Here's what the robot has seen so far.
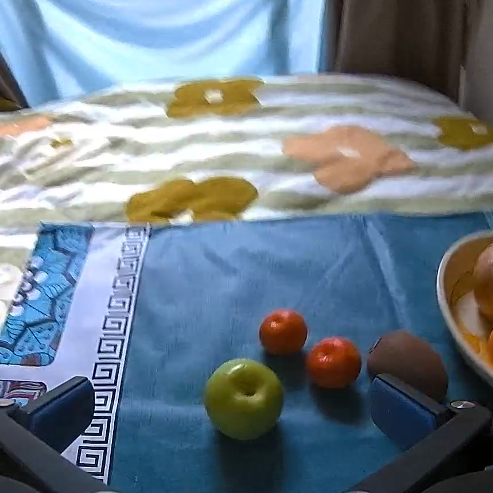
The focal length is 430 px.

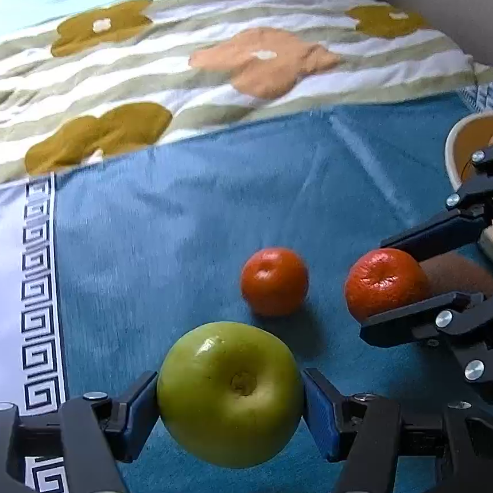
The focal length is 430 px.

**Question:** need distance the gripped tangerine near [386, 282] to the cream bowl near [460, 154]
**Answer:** About 169mm

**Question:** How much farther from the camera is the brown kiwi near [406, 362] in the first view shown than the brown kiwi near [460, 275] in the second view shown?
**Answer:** 77mm

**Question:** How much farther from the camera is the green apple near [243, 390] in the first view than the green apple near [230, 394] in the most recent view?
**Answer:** 135mm

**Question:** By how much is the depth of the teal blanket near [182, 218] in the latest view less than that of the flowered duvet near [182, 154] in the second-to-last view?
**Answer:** 671mm

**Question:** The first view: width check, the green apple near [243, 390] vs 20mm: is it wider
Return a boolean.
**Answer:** True

